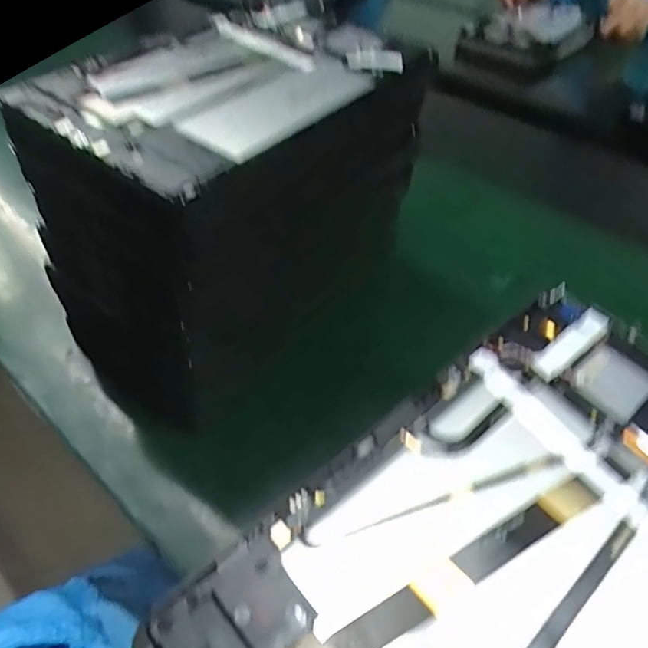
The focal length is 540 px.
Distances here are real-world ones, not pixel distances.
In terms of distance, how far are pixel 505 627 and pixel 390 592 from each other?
38 mm

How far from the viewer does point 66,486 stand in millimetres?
1434

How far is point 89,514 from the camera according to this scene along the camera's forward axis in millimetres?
1479

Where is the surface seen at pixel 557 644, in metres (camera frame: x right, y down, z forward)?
(0.074, 0.101, 0.172)

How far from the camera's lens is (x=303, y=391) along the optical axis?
0.56 m

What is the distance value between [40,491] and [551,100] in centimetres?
153.3

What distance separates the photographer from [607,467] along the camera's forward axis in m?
0.22

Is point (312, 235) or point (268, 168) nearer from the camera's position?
point (268, 168)

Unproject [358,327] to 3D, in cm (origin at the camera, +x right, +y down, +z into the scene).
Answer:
(3.4, 0.3, 53.7)

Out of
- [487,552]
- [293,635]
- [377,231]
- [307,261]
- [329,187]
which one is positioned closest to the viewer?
[293,635]

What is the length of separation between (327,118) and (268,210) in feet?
0.21

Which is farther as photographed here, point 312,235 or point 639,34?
point 639,34

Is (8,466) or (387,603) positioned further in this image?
(8,466)

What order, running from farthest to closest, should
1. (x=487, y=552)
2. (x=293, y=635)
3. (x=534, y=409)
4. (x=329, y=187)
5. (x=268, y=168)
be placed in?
1. (x=329, y=187)
2. (x=268, y=168)
3. (x=534, y=409)
4. (x=487, y=552)
5. (x=293, y=635)

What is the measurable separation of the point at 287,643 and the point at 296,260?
0.28 metres

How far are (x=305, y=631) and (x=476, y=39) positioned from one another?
41.08 inches

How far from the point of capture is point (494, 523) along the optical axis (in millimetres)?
197

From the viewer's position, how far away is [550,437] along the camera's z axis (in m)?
0.22

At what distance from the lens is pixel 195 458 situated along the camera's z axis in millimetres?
540

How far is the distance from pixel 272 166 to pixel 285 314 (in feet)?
0.58

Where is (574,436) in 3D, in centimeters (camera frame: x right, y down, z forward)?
(10.3, 4.6, 22.3)

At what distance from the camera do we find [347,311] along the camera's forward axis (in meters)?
0.51

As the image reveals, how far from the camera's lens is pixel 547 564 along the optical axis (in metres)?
0.19
